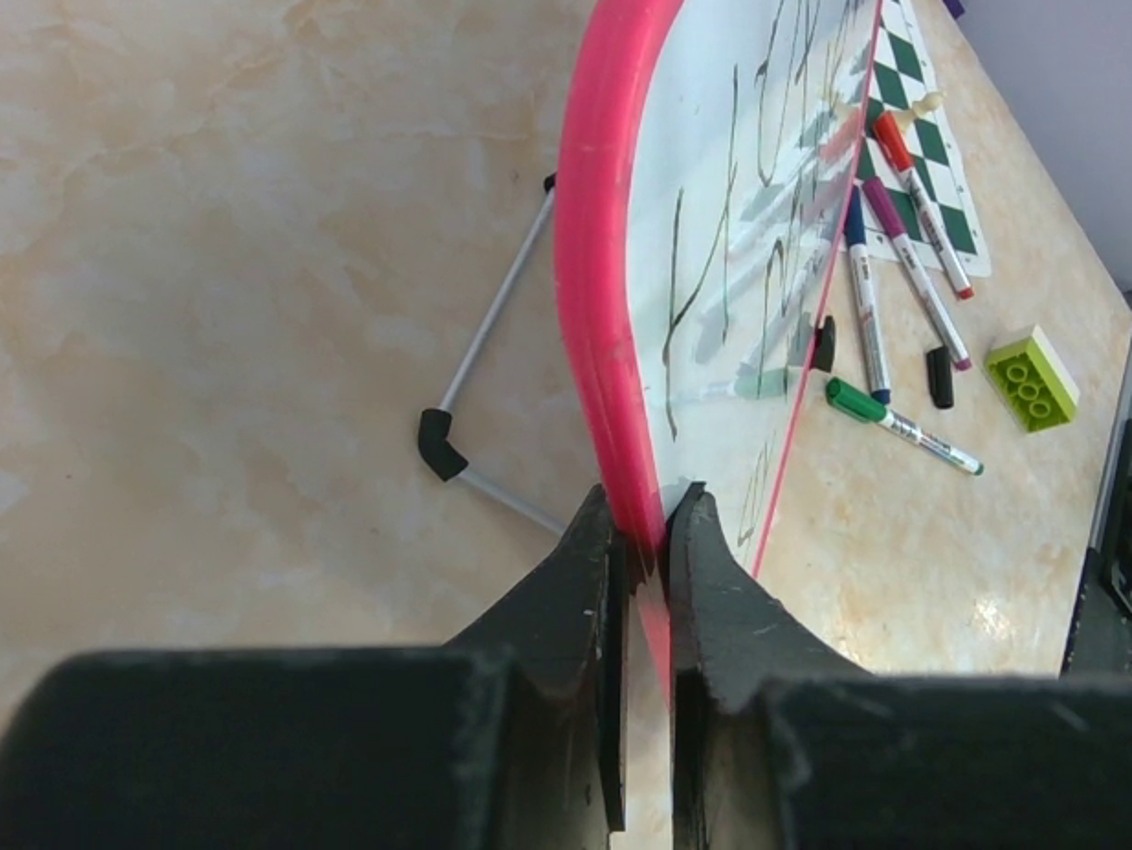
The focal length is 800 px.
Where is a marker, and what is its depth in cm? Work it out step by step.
Location: (887, 134)
Opposite edges: (879, 117), (964, 298)
Apparent size = sqrt((964 - 879)**2 + (298 - 117)**2) = 200 px
True size ~ 14.0 cm
Distance from the camera = focal length * true size / apparent size = 800 * 14.0 / 200 = 56.0 cm
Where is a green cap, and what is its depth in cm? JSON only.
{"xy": [844, 395], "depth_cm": 43.3}
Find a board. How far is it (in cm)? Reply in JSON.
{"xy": [903, 68], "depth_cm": 61.6}
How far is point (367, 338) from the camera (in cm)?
27.8
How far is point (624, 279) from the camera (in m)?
0.089
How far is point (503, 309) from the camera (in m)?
0.317
